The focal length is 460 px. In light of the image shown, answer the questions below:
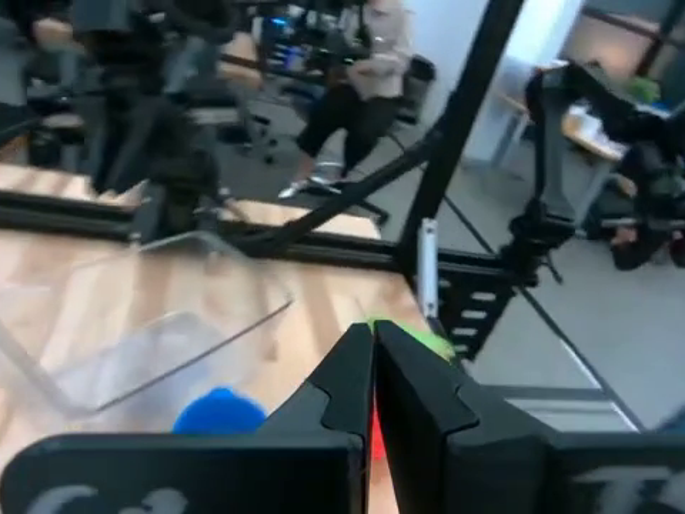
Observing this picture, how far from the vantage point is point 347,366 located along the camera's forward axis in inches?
3.13

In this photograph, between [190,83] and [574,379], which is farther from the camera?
[574,379]

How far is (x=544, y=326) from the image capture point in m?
2.52

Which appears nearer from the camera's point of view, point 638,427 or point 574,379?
point 638,427

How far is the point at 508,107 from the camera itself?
430.2cm

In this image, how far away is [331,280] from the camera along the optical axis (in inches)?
27.77

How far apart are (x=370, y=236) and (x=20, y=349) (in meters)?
0.58

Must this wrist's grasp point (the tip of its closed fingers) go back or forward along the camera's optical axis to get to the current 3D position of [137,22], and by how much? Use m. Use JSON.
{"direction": "forward", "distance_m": 0.224}

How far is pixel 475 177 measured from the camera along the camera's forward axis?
4.32 metres

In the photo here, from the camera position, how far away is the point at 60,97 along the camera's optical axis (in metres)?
0.37

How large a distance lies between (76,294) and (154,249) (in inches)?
5.37

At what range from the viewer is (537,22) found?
395.1 cm

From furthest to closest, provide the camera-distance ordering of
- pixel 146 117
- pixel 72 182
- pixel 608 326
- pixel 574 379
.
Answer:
pixel 608 326 > pixel 574 379 > pixel 72 182 > pixel 146 117

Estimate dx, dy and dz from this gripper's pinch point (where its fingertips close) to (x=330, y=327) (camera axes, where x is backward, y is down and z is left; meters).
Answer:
(-0.500, 0.073, 0.023)

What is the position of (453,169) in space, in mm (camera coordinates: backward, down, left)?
(-697, -131, -164)

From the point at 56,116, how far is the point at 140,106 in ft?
0.28

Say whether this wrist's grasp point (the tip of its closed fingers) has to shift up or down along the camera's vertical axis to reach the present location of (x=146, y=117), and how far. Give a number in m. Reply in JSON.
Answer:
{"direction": "up", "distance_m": 0.128}

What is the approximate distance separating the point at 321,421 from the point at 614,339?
2.94 m

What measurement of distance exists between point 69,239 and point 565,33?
176.71 inches

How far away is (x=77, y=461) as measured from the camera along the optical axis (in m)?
0.04

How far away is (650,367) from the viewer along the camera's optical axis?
2.39 meters

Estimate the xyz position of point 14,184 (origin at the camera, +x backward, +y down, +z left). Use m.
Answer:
(-0.682, -0.110, 0.499)

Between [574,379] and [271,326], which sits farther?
[574,379]

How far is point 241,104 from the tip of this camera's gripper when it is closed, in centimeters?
32.5

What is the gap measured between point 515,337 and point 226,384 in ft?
6.99

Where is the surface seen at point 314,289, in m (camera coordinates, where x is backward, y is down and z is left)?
(-0.673, 0.047, 0.041)

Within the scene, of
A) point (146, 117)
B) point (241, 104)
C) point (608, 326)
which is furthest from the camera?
point (608, 326)
